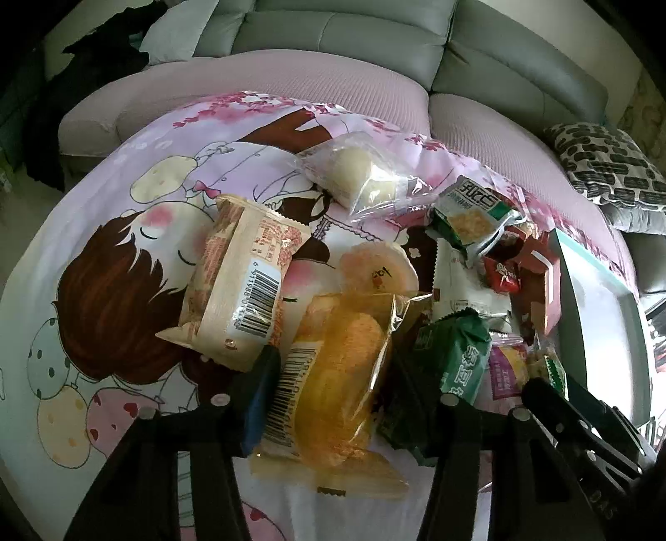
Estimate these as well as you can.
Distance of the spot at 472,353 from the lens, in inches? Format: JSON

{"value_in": 4.1}

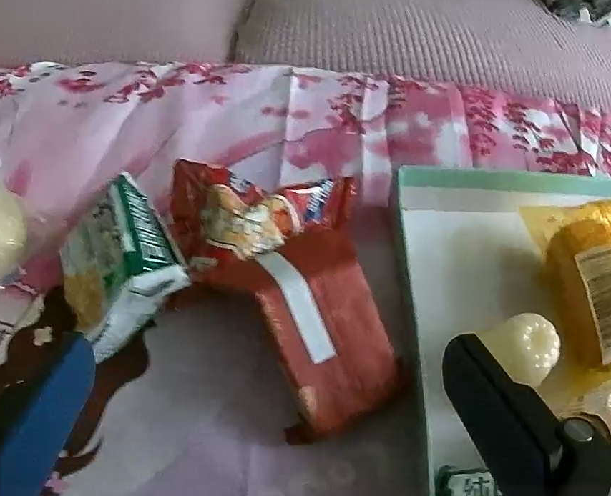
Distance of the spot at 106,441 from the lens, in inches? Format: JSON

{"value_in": 6.1}

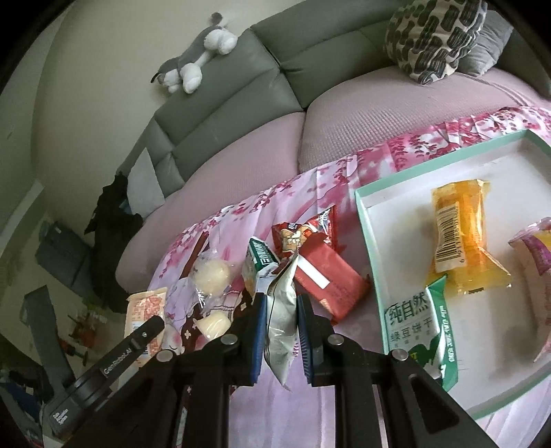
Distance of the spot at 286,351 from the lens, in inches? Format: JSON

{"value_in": 4.3}

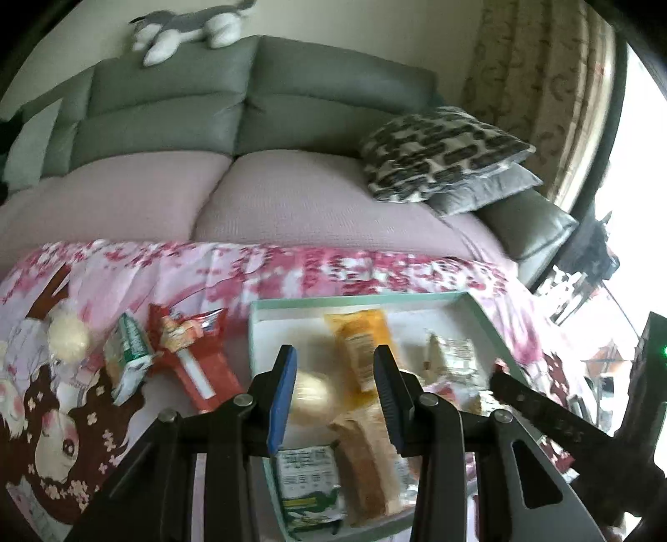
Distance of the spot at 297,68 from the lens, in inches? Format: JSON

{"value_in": 26.8}

